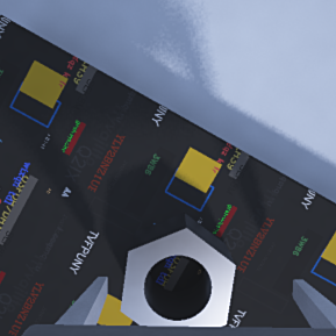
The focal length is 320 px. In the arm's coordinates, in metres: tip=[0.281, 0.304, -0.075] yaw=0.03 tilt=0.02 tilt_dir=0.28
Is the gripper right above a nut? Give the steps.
Nut: at (185, 302)
Spot straight below the gripper: (196, 266)
Error right in the picture ≈ -0.005 m
Error up in the picture ≈ -0.011 m
Picture right, in the arm's axes = (cos(yaw), sin(yaw)) = (cos(0.03), sin(0.03)) = (1.000, 0.030)
Picture up, in the arm's axes = (-sin(yaw), cos(yaw)) = (-0.030, 1.000)
Move = error right × picture right + error up × picture up = -0.005 × (1.000, 0.030) + (-0.011) × (-0.030, 1.000) = (-0.005, -0.011) m
New position = tip + move = (0.281, 0.304) + (-0.005, -0.011) = (0.276, 0.293) m
Distance to move = √((-0.005)² + (-0.011)²) = 0.012 m
Lined up (within 0.02 m)? 0.012 < 0.02, so yes
